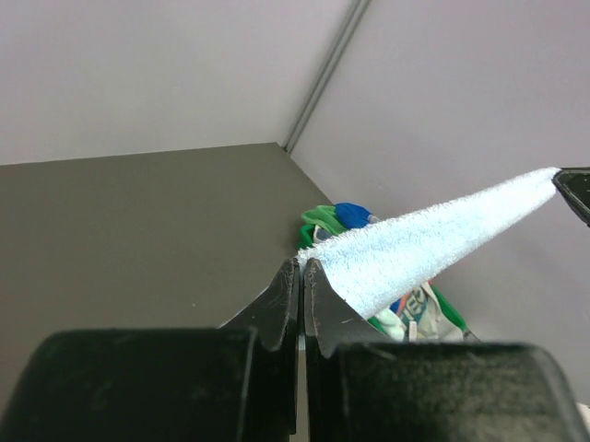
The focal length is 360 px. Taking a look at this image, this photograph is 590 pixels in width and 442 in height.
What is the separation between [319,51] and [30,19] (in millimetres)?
643

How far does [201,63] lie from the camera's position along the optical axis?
765 millimetres

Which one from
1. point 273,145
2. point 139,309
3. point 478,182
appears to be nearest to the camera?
point 139,309

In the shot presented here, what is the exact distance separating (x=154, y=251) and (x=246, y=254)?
0.184m

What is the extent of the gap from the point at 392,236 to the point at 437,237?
3.7 centimetres

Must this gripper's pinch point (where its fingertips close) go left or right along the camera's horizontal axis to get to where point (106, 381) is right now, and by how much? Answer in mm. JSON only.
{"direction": "left", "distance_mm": 18}

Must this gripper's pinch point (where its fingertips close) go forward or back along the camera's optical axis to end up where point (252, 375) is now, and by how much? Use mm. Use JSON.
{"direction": "back", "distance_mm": 111}

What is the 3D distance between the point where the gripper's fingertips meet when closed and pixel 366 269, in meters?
0.041

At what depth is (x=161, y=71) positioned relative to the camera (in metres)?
0.721

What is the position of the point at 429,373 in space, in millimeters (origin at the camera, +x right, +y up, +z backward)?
(11, -13, -31)

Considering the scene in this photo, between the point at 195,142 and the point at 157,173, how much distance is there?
0.514ft

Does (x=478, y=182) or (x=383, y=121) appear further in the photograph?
(x=383, y=121)

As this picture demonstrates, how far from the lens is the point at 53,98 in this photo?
63.1cm

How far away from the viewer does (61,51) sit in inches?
23.03

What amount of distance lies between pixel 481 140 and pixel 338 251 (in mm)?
747

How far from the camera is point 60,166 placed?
70.6 centimetres

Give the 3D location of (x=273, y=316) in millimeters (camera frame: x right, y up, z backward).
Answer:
(-6, -23, -87)

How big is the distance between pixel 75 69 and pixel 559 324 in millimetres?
1062

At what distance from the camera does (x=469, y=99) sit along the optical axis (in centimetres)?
78.4

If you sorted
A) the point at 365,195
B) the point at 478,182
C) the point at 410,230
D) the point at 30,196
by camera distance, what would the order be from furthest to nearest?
the point at 365,195
the point at 478,182
the point at 30,196
the point at 410,230

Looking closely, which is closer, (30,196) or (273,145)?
(30,196)

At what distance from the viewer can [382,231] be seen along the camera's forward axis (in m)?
0.196

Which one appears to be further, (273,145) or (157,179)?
(273,145)

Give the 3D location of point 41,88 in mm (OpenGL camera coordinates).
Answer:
(-441, 226, -606)

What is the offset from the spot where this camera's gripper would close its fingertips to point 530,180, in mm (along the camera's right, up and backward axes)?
(215, 58, -184)

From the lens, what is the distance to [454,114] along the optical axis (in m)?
0.812

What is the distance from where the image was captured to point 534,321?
0.784 m
